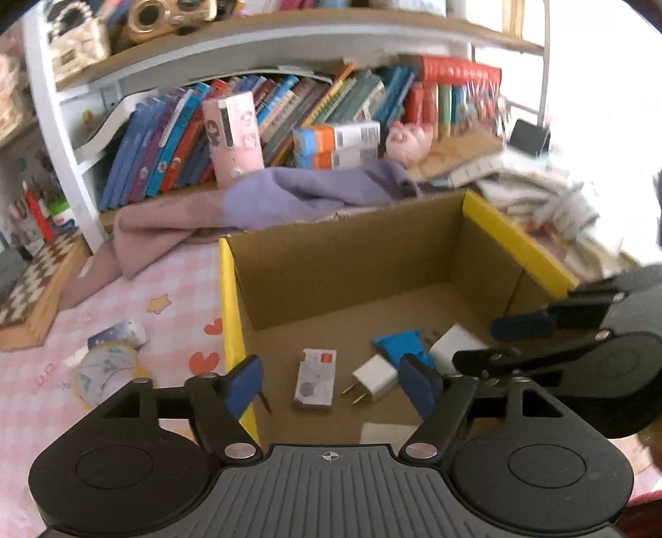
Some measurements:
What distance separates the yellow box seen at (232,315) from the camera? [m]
0.181 metres
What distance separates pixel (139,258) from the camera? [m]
0.399 metres
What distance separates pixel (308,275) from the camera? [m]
0.291 metres
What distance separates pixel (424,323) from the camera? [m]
0.315 metres
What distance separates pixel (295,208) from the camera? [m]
0.463 metres
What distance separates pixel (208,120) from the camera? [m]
0.403 metres
